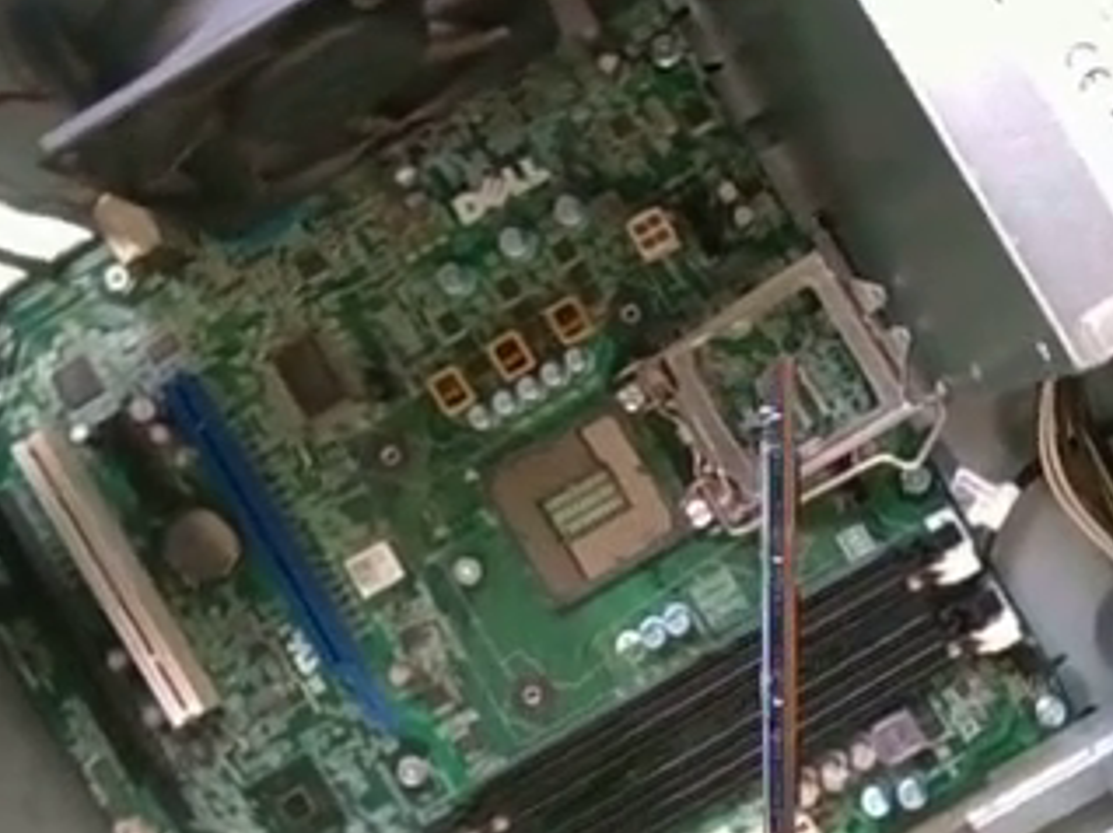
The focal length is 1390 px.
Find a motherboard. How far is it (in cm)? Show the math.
Location: (348, 512)
Edge pixels: (82, 767), (902, 342)
Apparent size = sqrt((902 - 82)**2 + (767 - 342)**2) = 924 px
Real size ~ 24.9 cm
Depth = focal length * real size / apparent size = 1390 * 24.9 / 924 = 37.5 cm
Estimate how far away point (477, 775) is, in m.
0.38
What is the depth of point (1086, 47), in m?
0.22
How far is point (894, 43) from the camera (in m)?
0.23
